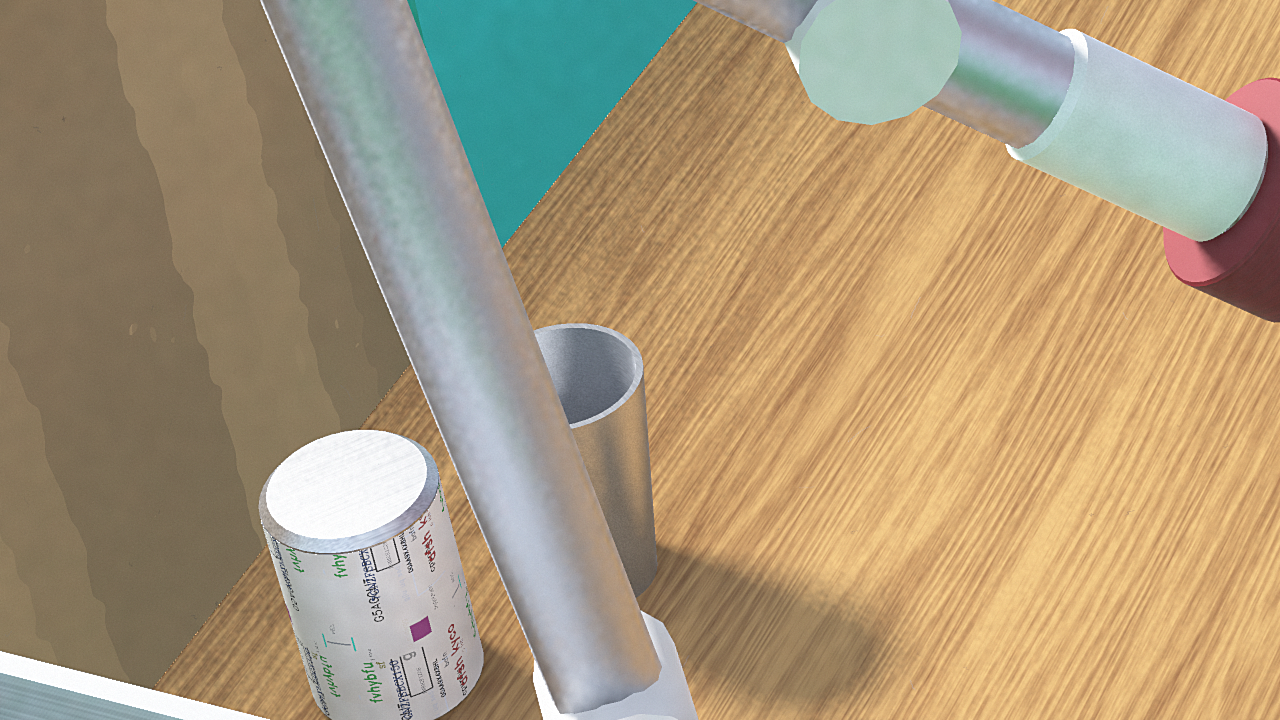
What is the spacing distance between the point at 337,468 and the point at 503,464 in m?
0.287

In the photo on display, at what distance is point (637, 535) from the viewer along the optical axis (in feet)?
4.650

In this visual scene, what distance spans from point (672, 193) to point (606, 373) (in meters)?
0.262

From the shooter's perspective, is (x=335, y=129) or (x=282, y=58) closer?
(x=335, y=129)

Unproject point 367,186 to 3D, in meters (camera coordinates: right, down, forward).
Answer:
(-0.082, -0.052, 1.015)

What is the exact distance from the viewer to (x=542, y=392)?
1.082 meters

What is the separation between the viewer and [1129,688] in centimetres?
135.2

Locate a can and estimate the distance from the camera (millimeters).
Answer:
[372,577], 1338 millimeters

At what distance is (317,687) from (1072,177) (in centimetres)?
45.4

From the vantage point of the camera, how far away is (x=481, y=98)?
2.114 m

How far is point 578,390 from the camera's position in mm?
1428

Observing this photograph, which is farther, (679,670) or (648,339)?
(648,339)

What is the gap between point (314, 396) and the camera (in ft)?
6.751

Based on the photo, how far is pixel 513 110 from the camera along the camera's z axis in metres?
2.154

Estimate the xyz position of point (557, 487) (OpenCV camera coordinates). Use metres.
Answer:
(-0.027, 0.042, 1.100)

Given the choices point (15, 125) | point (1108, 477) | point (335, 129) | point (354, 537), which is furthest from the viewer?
point (15, 125)

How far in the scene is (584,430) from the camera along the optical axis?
1361 mm

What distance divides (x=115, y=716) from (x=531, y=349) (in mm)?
190
